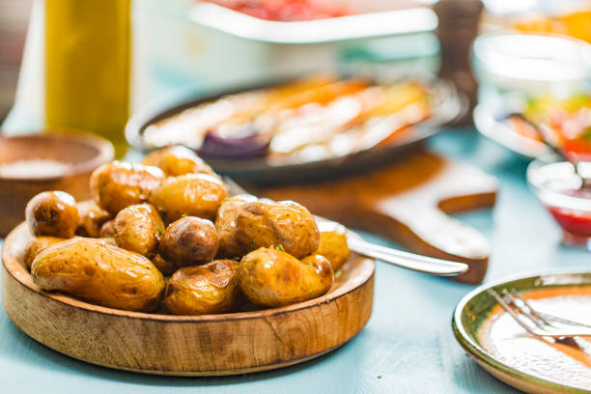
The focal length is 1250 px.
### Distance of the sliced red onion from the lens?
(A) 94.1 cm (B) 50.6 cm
A

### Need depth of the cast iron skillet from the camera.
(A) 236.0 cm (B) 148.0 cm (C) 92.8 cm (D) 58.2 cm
C

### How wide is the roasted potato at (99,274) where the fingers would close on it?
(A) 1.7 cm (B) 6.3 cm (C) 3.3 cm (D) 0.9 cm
C

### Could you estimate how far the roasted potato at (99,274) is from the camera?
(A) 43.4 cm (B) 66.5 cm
B

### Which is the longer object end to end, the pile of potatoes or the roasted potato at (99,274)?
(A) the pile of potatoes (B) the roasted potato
A

